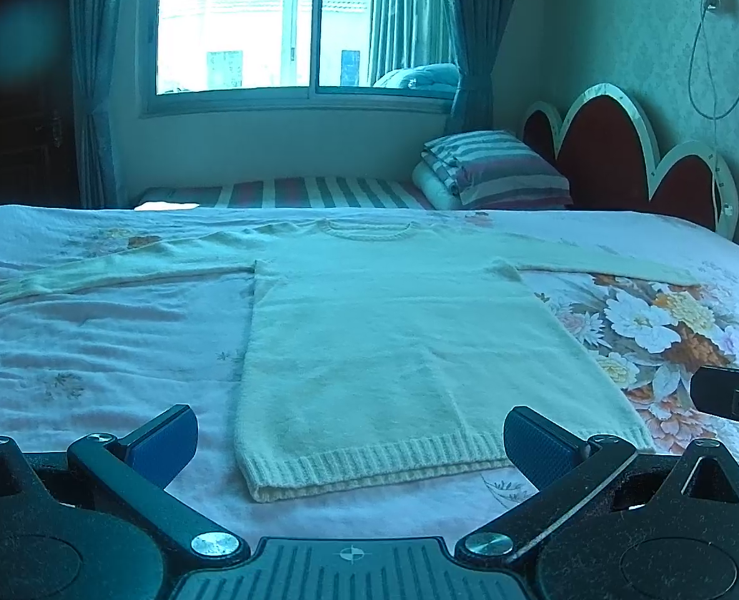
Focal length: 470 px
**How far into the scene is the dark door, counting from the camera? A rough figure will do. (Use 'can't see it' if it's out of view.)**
approx. 1.6 m

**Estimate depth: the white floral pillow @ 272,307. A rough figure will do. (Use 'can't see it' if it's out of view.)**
can't see it

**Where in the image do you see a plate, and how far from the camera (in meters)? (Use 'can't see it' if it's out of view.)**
can't see it

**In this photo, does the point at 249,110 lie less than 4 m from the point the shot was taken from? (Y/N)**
Y

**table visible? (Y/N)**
N

